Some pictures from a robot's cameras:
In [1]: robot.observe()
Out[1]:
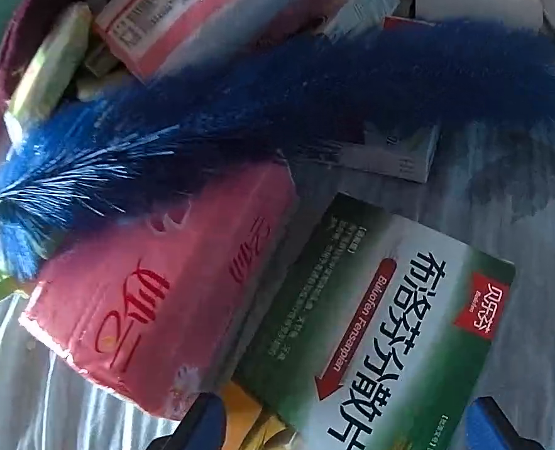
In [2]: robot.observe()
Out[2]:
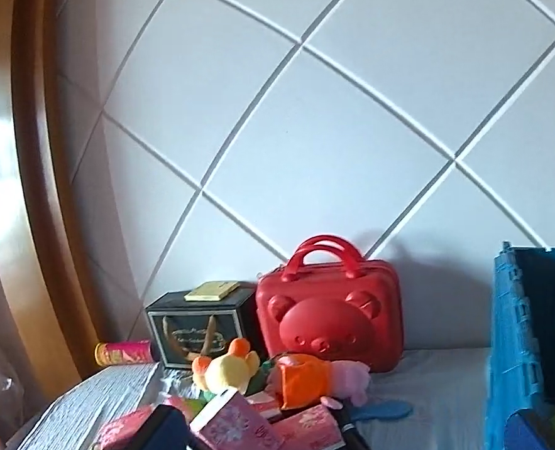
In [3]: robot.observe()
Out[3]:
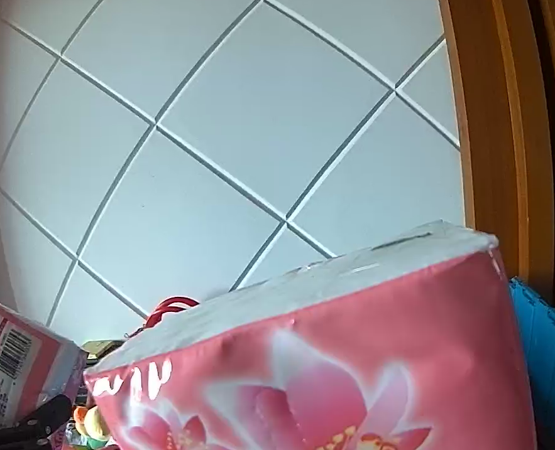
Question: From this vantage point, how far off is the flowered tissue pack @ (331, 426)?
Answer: I'd estimate 2.5 inches.

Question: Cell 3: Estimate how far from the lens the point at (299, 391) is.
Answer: About 2.5 inches from the camera.

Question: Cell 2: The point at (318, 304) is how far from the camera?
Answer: Roughly 29.0 inches from the viewpoint.

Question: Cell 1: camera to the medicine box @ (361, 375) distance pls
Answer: 5.0 inches or so.

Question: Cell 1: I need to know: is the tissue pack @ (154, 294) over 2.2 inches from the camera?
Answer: Yes

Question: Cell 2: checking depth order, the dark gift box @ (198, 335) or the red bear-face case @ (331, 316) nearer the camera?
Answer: Looks like the red bear-face case.

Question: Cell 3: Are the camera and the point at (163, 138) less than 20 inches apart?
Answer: No

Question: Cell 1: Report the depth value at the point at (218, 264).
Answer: It's roughly 5.6 inches from the lens.

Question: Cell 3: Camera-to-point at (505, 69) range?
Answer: Its depth is about 29.2 inches.

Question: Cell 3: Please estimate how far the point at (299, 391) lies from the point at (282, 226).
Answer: Close to 34.7 inches.

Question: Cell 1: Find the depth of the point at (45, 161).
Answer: Maybe 5.6 inches.

